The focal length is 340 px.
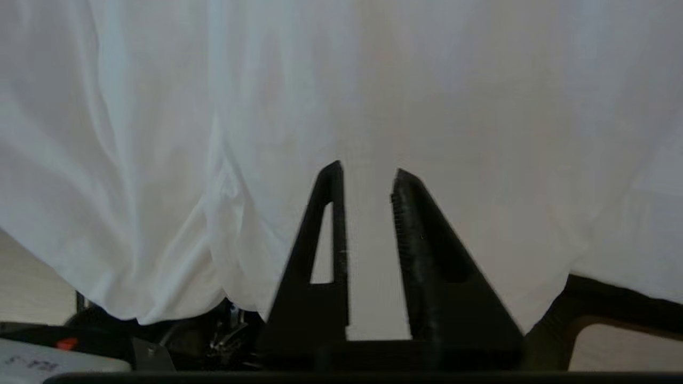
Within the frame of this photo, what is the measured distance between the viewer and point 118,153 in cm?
23.6

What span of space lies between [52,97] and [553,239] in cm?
32.5

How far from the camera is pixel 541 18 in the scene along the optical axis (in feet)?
0.491

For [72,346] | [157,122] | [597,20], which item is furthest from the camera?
[72,346]

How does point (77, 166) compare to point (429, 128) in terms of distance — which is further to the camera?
point (77, 166)

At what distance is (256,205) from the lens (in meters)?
0.209

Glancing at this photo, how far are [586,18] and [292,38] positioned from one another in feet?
0.433

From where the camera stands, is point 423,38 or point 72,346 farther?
point 72,346

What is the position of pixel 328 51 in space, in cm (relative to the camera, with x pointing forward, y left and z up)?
(16.3, 0.7, 6.8)

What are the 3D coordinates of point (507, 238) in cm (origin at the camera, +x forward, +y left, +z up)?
(18.8, -9.0, -2.4)

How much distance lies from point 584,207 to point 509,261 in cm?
5.2

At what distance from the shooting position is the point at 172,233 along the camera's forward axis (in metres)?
0.252

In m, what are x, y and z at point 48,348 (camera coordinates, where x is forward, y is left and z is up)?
(0.407, 0.351, -0.184)

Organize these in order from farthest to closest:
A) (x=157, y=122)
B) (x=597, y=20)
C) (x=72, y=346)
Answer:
(x=72, y=346), (x=157, y=122), (x=597, y=20)

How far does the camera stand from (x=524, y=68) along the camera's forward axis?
6.24 inches

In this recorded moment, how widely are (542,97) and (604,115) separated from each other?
0.034 metres

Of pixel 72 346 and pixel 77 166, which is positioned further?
pixel 72 346

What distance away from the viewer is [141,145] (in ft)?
0.744

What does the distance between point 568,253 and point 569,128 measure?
7.4 centimetres

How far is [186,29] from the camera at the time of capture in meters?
0.197

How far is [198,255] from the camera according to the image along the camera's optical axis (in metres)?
0.251

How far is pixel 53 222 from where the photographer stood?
0.258 m

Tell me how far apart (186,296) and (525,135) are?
0.260 m
